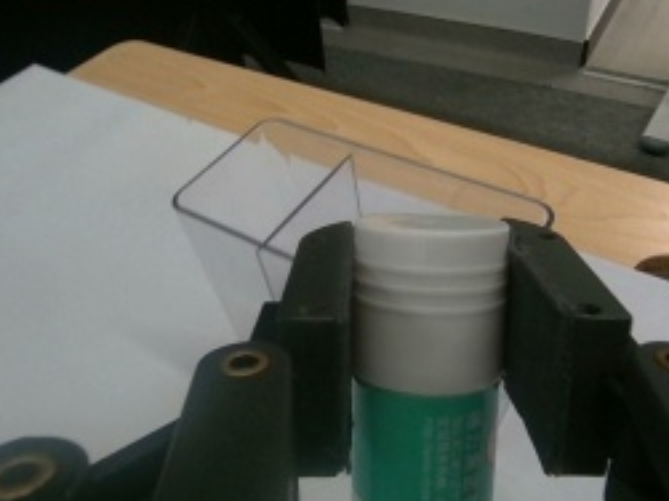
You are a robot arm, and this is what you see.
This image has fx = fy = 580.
whats closer to the camera point (321,430) or point (449,38) point (321,430)
whats closer to the camera point (126,382) or the green-and-white cylindrical glue stick at (425,449) green-and-white cylindrical glue stick at (425,449)
which one closer to camera, point (358,67) or point (619,259)? point (619,259)
